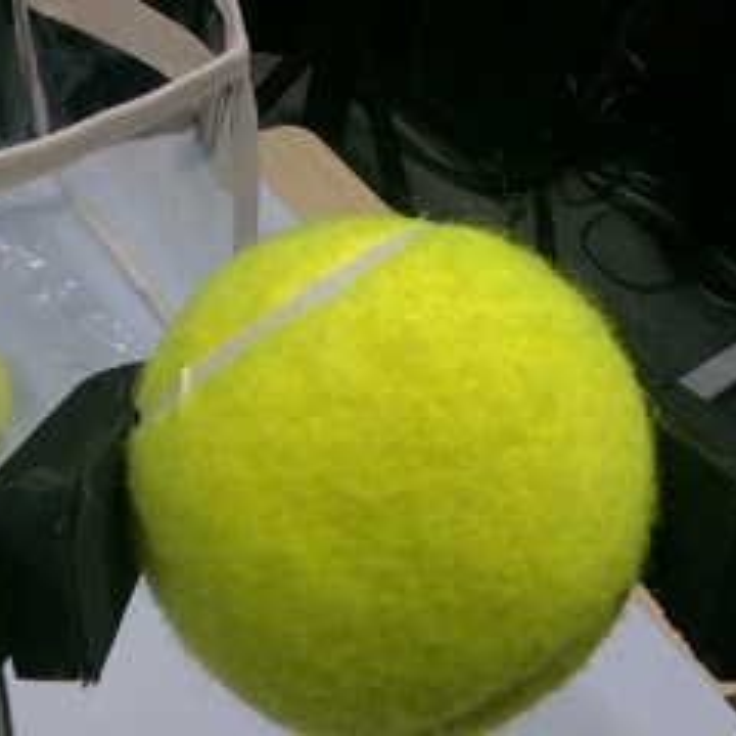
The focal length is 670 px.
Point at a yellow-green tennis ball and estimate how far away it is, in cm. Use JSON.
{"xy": [394, 437], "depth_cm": 6.6}
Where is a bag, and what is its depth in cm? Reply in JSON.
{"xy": [41, 243], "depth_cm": 43.3}
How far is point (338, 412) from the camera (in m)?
0.067
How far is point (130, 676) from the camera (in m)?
0.295
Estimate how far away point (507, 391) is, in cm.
6.7
